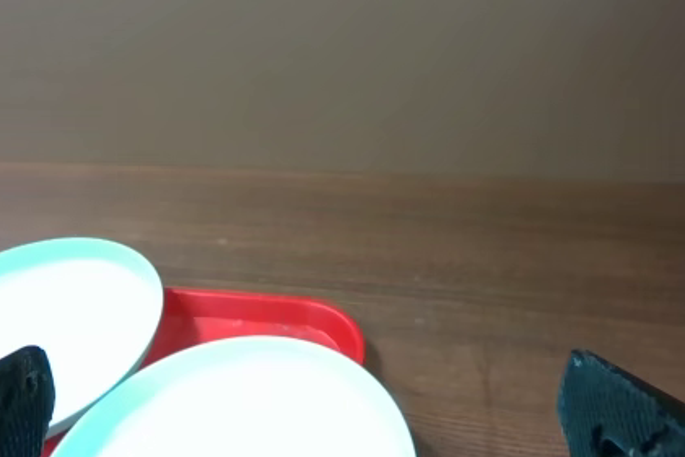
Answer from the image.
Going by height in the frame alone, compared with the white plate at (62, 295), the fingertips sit lower.
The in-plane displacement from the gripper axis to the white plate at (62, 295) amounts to 19.0 centimetres left and 17.8 centimetres down.
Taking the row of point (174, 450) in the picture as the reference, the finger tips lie above it.
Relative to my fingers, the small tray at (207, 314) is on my left.
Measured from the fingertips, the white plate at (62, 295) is 36.7 centimetres away.
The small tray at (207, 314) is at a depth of 39.2 centimetres.
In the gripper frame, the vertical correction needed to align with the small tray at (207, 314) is 18.3 centimetres down.
